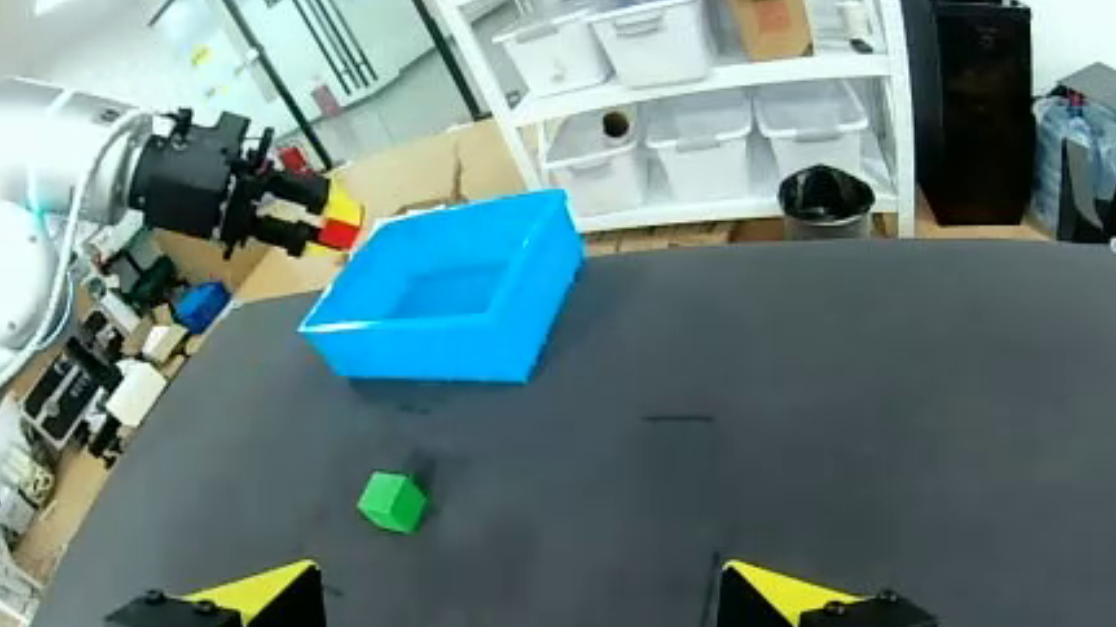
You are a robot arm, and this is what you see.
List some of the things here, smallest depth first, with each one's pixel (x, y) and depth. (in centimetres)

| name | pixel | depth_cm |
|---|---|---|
| green cube | [392, 501] | 34.6 |
| blue plastic bin | [477, 291] | 52.6 |
| white metal shelf | [731, 71] | 113.5 |
| clear plastic storage box | [822, 123] | 123.8 |
| black trash can | [819, 200] | 125.2 |
| clear plastic storage box | [700, 141] | 133.9 |
| clear plastic storage box | [599, 172] | 152.8 |

